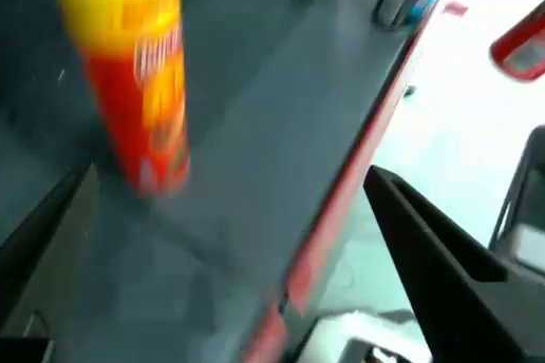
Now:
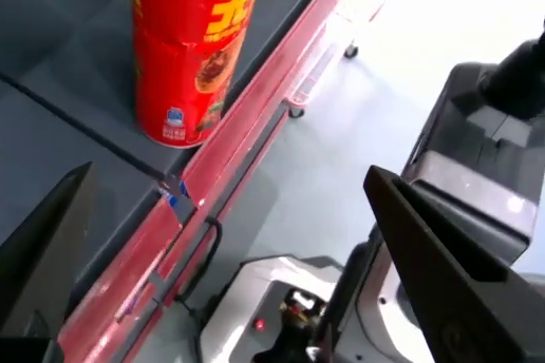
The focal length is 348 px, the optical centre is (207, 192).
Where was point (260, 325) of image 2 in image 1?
out of view
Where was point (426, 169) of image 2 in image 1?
[518, 245]
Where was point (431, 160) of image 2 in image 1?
[523, 237]
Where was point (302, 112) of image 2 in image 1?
hidden
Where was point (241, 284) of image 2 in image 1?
[316, 341]
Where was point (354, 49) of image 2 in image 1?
[409, 88]
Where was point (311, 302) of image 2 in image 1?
[392, 359]
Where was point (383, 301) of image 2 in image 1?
out of view
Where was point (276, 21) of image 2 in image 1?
[354, 130]
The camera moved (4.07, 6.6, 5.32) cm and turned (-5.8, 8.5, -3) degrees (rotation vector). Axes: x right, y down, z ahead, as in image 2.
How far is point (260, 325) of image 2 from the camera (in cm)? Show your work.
Same point in image 1: out of view, so can't triangulate
Depth by eye: about 94.3 cm
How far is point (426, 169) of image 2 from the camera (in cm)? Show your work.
Same point in image 1: (518, 245)
Lens distortion: small
Corrected for the turn = (518, 245) rotated by (5.8, -8.5, 3) degrees = (431, 219)
Shift in y = 219 - 169 = 50 px
Pixels from centre = 219 - 192 = 27 px
Depth = (focal length * move down - pixels from centre * move ahead) / shift = (348 * 6.6 - 27 * 5.32) / 50 = (2296.8 - 143.64) / 50 = 2153.16 / 50 = 43.1 cm
